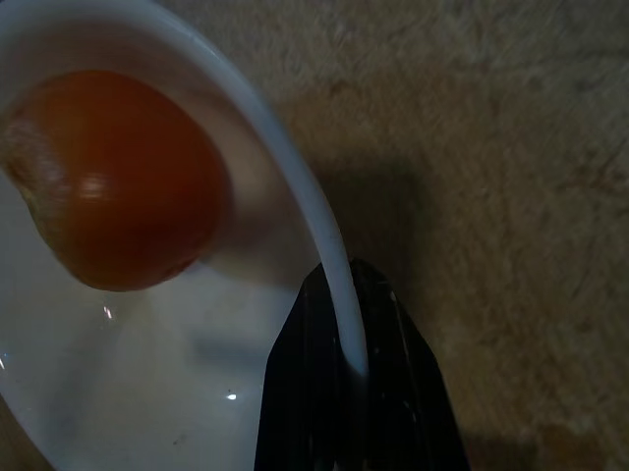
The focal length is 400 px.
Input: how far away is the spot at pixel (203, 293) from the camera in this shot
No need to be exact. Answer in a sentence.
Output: The depth of the spot at pixel (203, 293) is 145 mm.
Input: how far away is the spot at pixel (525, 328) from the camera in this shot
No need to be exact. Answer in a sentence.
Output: The depth of the spot at pixel (525, 328) is 159 mm.
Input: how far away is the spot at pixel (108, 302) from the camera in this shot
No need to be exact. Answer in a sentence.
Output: The depth of the spot at pixel (108, 302) is 162 mm.
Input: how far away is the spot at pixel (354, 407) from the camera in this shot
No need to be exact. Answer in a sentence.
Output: The depth of the spot at pixel (354, 407) is 70 mm.
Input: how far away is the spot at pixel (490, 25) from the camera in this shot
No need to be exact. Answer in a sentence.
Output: The depth of the spot at pixel (490, 25) is 154 mm.
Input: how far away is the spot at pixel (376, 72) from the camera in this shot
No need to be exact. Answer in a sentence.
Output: The depth of the spot at pixel (376, 72) is 175 mm.
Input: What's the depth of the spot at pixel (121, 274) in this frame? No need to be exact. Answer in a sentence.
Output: The image puts the spot at pixel (121, 274) at a depth of 99 mm.
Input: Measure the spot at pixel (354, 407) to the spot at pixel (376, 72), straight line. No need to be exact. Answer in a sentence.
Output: The distance separating the spot at pixel (354, 407) and the spot at pixel (376, 72) is roughly 148 mm.
